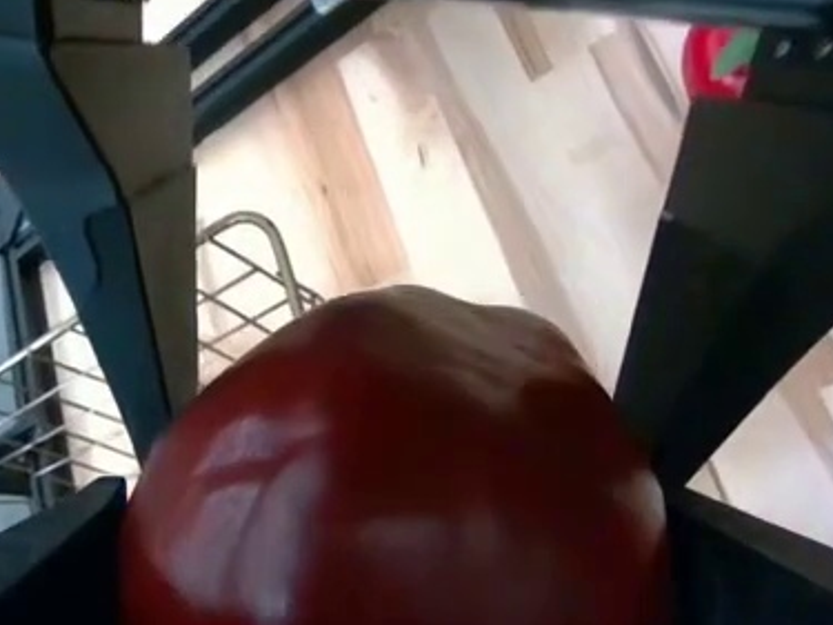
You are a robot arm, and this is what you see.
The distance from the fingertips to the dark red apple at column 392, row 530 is 3.9 centimetres.
